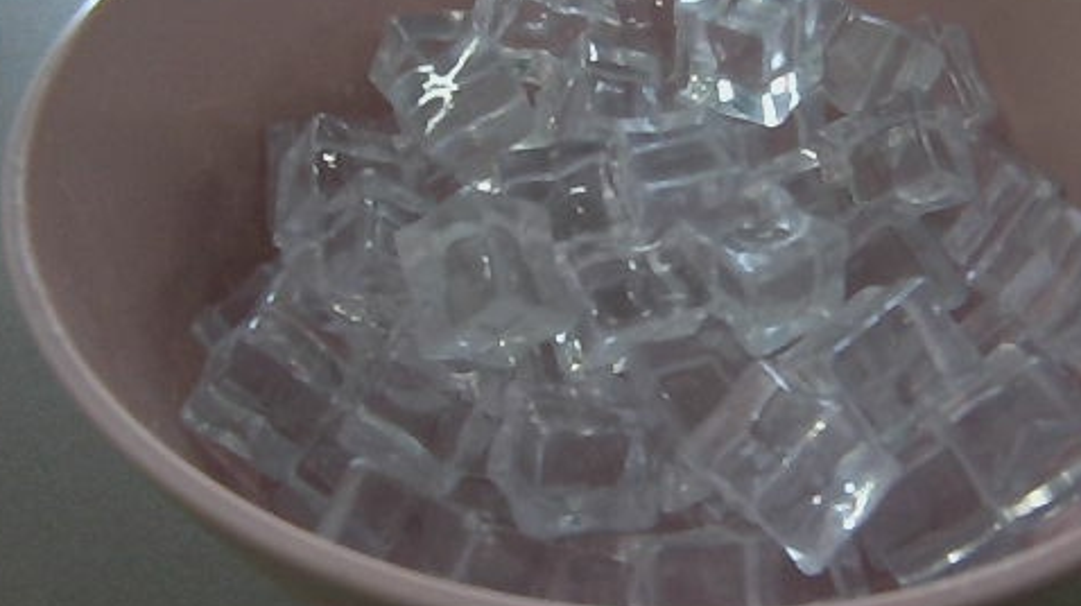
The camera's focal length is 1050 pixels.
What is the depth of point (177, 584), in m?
0.212
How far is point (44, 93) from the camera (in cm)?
16.7
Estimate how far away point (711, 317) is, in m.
0.188
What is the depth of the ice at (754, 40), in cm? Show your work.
Physical span ≈ 2.7 cm
Endpoints: (679, 40), (817, 40)
Span in pixels = 817 - 679 = 138 px
Depth = focal length · physical span / span in pixels = 1050 · 2.7 / 138 = 20.5 cm
